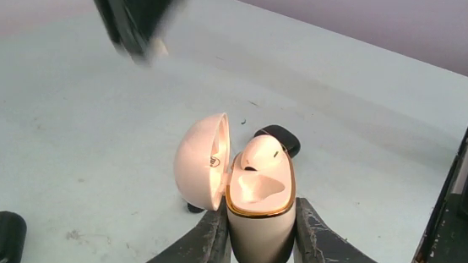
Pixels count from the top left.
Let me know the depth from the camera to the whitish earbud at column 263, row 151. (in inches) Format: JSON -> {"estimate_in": 4.6}
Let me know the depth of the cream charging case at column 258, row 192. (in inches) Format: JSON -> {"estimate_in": 4.5}
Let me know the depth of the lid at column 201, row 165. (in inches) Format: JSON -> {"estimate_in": 4.3}
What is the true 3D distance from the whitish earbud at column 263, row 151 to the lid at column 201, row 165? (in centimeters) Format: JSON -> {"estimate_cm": 2.0}
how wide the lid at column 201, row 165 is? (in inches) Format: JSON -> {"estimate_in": 0.7}
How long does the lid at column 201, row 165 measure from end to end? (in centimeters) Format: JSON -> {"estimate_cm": 2.9}
